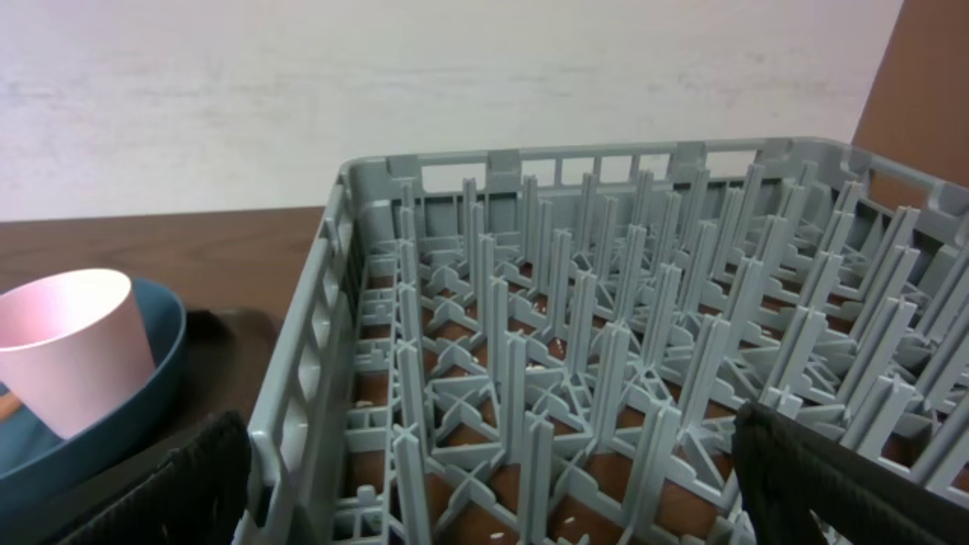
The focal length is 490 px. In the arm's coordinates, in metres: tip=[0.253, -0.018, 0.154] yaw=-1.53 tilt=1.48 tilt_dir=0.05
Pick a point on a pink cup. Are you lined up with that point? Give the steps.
Pink cup: at (76, 350)
Spot straight below the gripper: below the image
Error right in the image ≈ -0.212 m
Error up in the image ≈ 0.131 m
Image right, in the arm's axes = (cos(yaw), sin(yaw)) = (cos(-1.53), sin(-1.53)) = (0.041, -0.999)
Image up, in the arm's axes = (-sin(yaw), cos(yaw)) = (0.999, 0.041)
Move = error right × image right + error up × image up = -0.212 × (0.041, -0.999) + 0.131 × (0.999, 0.041) = (0.122, 0.217) m
Target = tip + move = (0.253, -0.018) + (0.122, 0.217) = (0.375, 0.199) m
Distance to move = √(0.122² + 0.217²) = 0.249 m
Lined up (within 0.02 m)? 0.249 ≥ 0.02, so no
